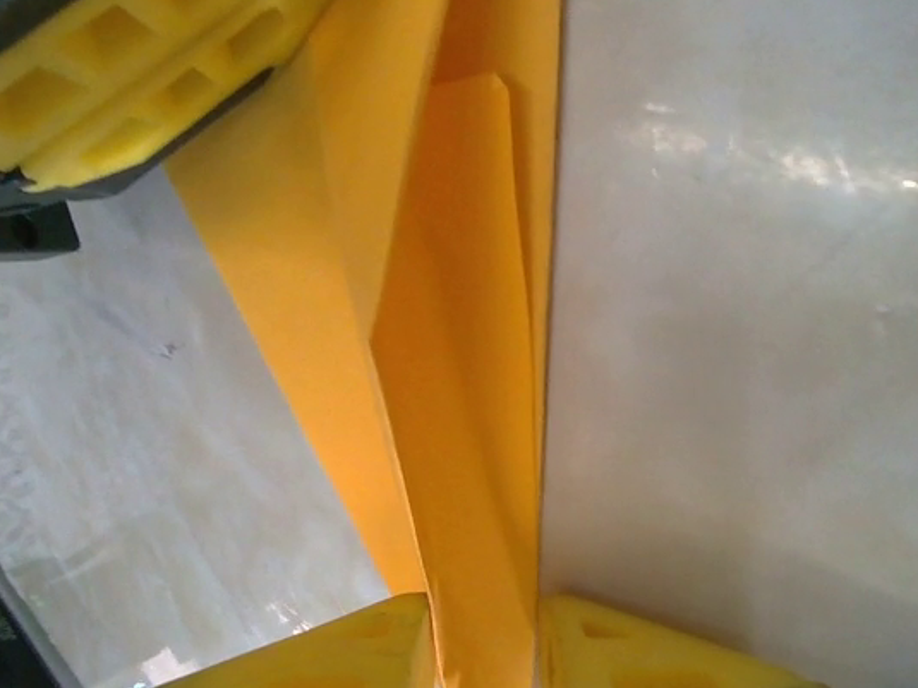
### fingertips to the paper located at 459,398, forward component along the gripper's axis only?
14mm

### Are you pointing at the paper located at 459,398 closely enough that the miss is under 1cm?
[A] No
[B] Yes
A

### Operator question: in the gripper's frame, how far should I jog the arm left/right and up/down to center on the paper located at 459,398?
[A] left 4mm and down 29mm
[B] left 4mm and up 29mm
B

